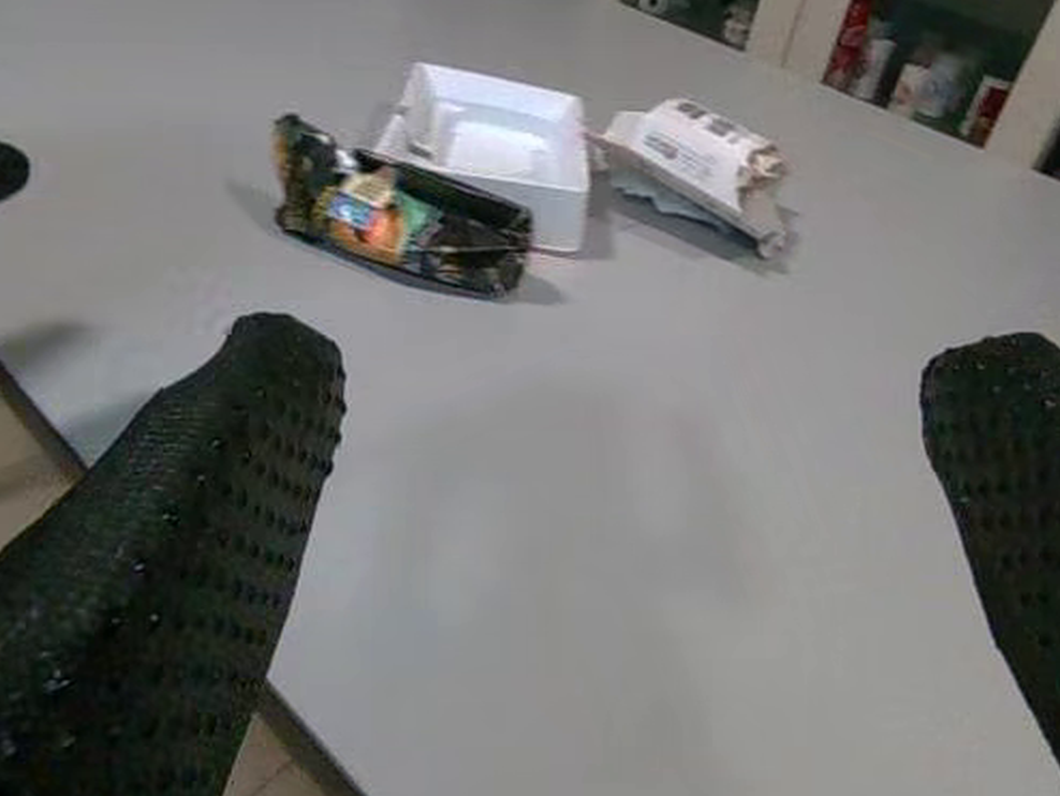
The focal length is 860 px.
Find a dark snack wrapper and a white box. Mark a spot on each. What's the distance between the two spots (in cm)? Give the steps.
Dark snack wrapper: pixel (363, 204), depth ≈ 35.6 cm
White box: pixel (505, 138), depth ≈ 51.1 cm
Gap in the image plane ≈ 7.3 cm
Depth gap = 51.1 - 35.6 = 15.5 cm
Distance = √(gap in the image plane² + depth gap²) = √(7.3² + 15.5²) = 17.1 cm
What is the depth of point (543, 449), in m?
0.29
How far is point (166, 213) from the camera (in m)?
0.36
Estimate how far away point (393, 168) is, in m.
0.36
